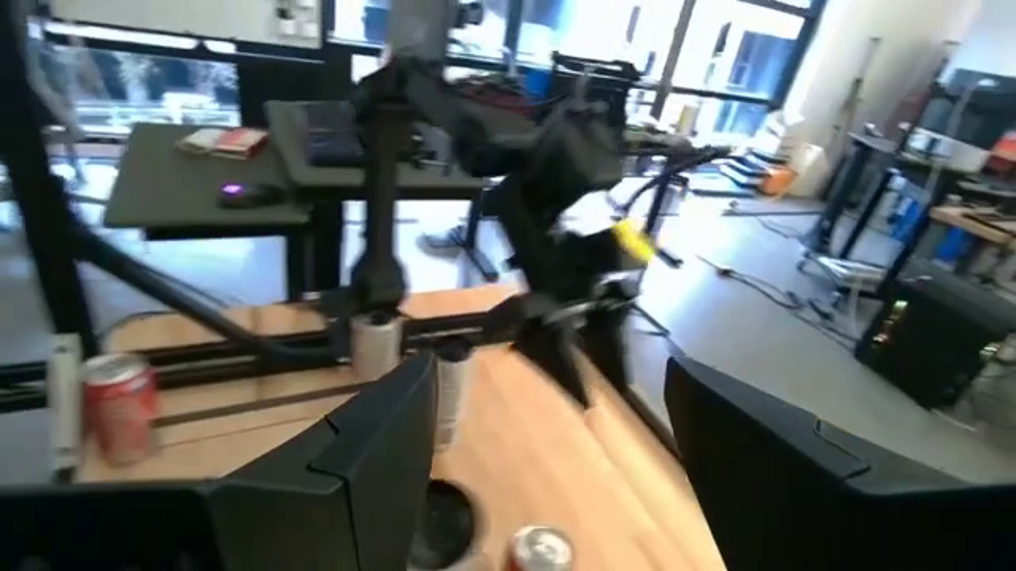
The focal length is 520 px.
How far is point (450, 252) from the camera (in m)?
3.05
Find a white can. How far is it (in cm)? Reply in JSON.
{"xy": [453, 349], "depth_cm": 64.4}
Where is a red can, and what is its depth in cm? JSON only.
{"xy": [121, 402], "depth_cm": 54.8}
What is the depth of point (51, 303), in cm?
57.9
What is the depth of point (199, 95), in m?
3.03
